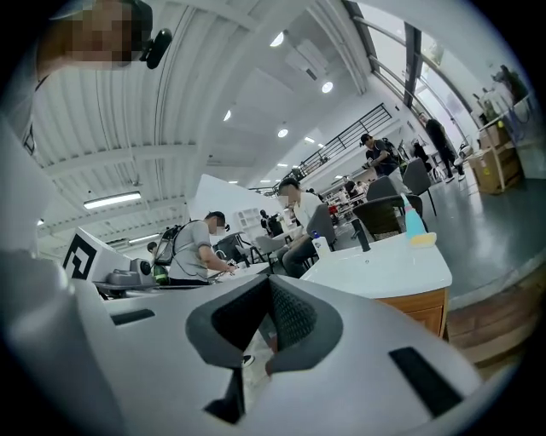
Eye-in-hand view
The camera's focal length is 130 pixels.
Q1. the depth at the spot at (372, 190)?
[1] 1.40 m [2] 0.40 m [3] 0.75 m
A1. [1]

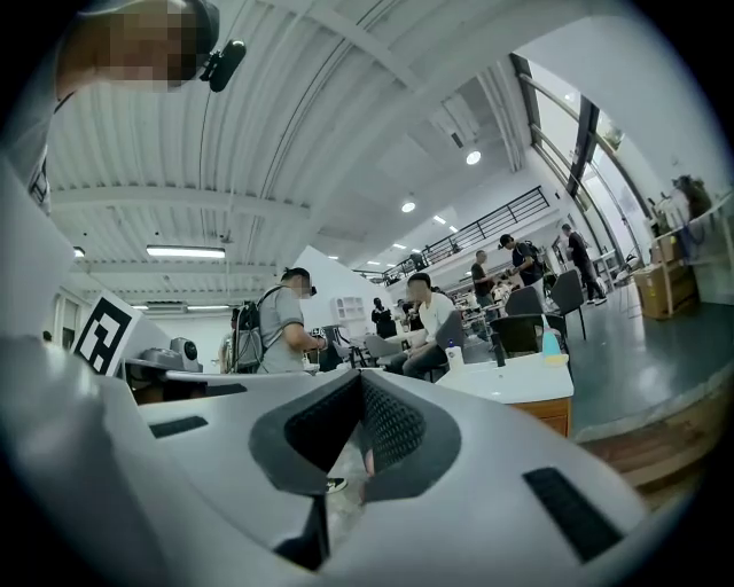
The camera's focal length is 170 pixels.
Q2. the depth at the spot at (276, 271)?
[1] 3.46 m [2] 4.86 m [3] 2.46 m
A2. [1]

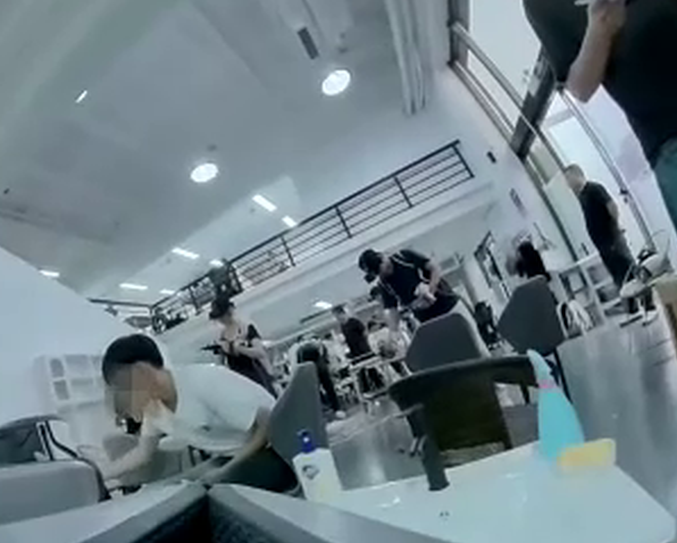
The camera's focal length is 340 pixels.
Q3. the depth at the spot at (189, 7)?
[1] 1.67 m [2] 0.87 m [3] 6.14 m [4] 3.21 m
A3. [4]

